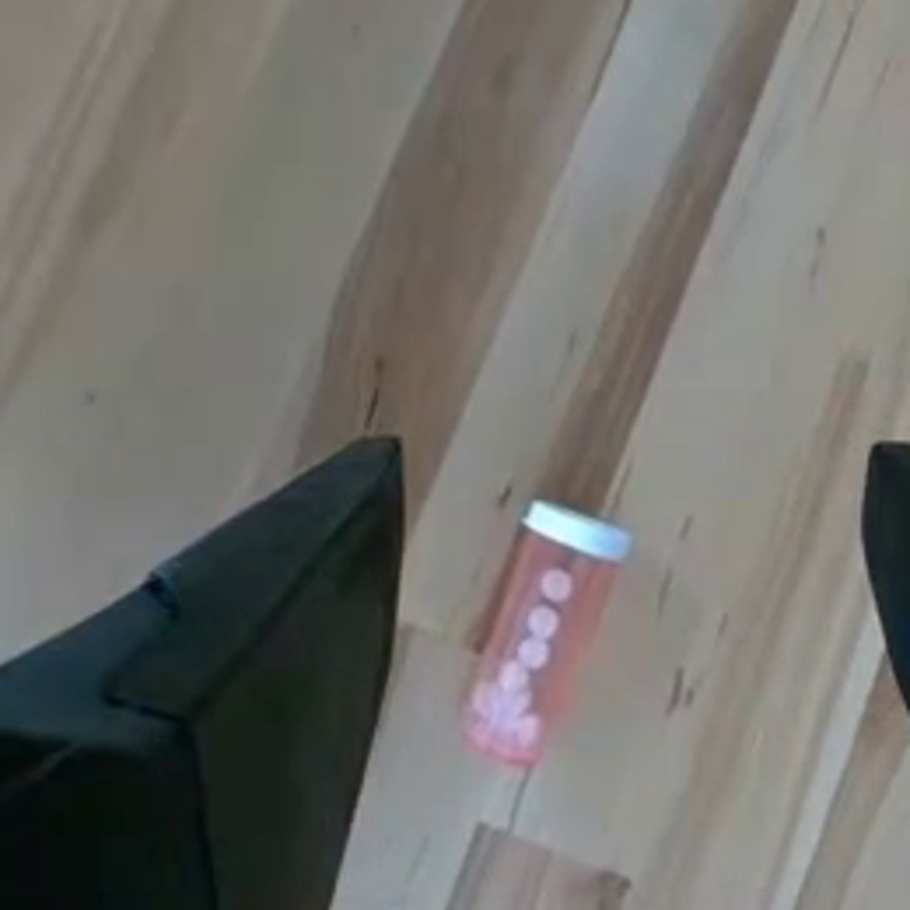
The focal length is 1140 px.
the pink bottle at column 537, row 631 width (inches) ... 1.0
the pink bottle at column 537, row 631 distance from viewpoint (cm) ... 29.8
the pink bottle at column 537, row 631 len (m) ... 0.068
